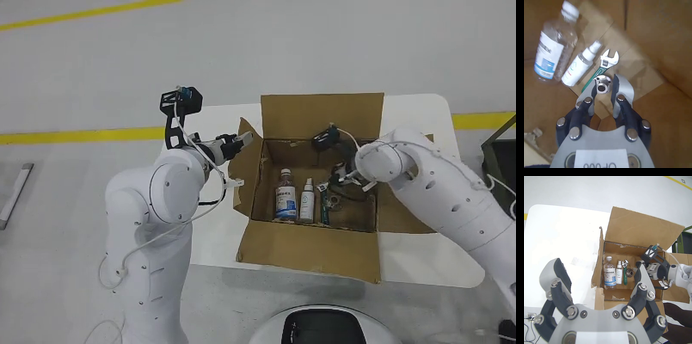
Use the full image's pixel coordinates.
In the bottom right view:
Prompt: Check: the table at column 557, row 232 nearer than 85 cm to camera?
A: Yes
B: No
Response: A

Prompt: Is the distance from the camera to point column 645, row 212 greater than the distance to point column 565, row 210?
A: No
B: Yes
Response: B

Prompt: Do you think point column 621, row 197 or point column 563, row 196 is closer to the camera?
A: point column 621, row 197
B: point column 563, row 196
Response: B

